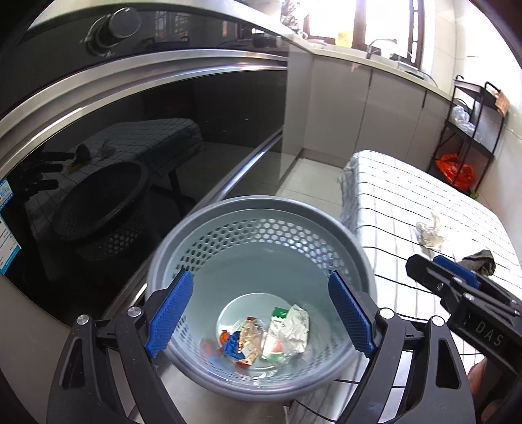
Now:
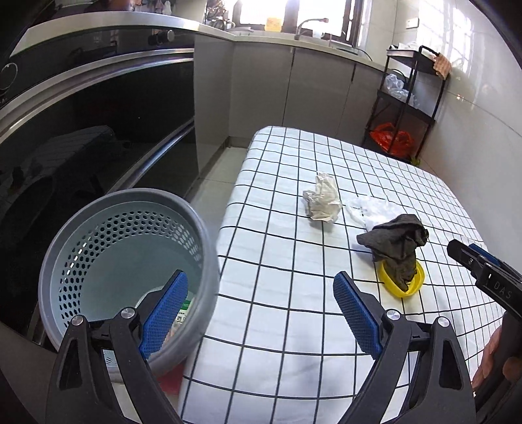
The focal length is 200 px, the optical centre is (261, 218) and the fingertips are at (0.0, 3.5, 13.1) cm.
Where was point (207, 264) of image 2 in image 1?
[371, 279]
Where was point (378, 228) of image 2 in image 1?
[467, 259]
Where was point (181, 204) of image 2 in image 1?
[332, 220]
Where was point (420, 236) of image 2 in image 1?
[491, 267]
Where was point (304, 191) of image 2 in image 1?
[417, 222]
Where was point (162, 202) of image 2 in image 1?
[306, 215]
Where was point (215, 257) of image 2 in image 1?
[372, 274]
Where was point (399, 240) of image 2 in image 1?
[478, 269]
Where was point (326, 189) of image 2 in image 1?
[438, 223]
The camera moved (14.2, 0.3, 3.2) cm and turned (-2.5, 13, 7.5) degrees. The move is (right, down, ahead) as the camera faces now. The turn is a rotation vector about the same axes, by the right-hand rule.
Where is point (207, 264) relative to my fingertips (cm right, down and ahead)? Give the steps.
In image 1: (371, 279)
Lens distortion: too large to triangulate
Depth by eye: about 19.3 cm
Right of the camera: about -5.4 cm
Down from the camera: about 4.7 cm
Offset = (right, down, depth) - fingertips = (-5.4, 4.7, 19.3) - (0.0, 3.5, 13.1) = (-5.4, 1.2, 6.2) cm
Between the fingers? no
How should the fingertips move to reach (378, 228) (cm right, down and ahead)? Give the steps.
In image 1: (467, 259)
Lens distortion: too large to triangulate
Depth by eye: about 23.7 cm
Right of the camera: about 15.9 cm
Down from the camera: about 1.3 cm
Offset = (right, down, depth) - fingertips = (15.9, 1.3, 23.7) - (0.0, 3.5, 13.1) = (15.9, -2.2, 10.6) cm
Between the fingers? no
